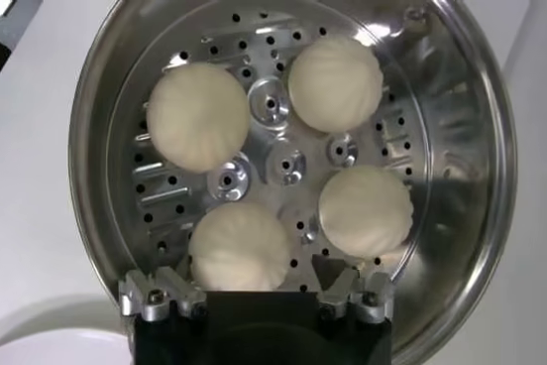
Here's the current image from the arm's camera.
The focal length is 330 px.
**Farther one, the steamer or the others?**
The others is the more distant one.

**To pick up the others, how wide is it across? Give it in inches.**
Best guess: 2.8 in.

